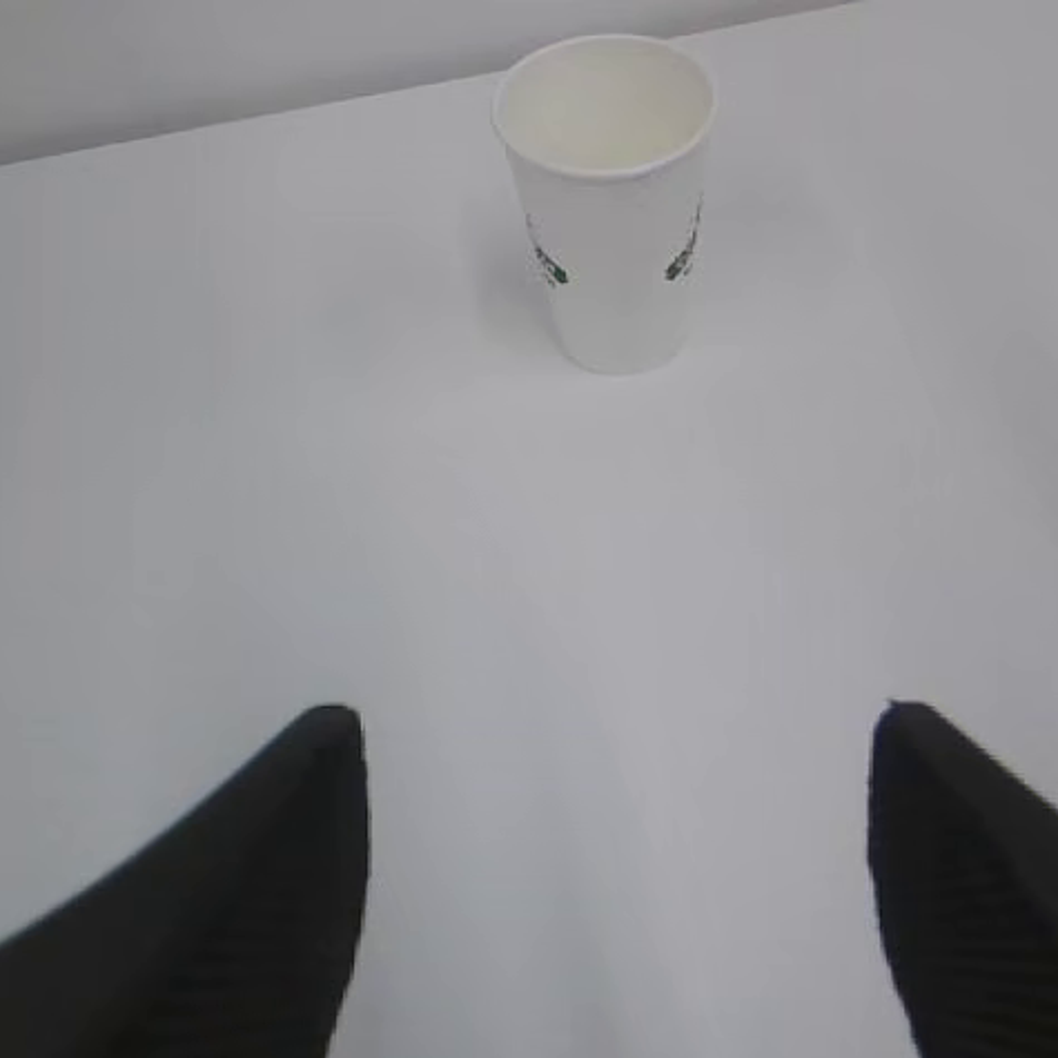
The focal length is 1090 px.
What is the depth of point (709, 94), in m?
0.41
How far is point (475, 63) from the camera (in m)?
0.66
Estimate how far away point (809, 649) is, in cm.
39.3
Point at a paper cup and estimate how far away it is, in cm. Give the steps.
Pixel: (600, 116)
Edge pixels: (522, 204), (700, 204)
Apparent size = 700 - 522 = 178 px
Physical size ~ 6.8 cm
Depth = focal length * physical size / apparent size = 1090 * 6.8 / 178 = 41.6 cm
